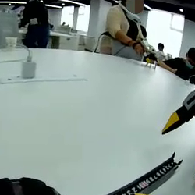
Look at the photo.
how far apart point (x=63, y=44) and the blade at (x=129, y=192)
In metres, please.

3.543 metres

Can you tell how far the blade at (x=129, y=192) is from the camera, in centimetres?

18.8 centimetres

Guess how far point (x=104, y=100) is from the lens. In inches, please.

18.2 inches

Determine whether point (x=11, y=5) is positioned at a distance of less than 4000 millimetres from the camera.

no

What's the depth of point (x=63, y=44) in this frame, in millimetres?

3418 millimetres

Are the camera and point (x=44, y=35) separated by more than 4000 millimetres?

no

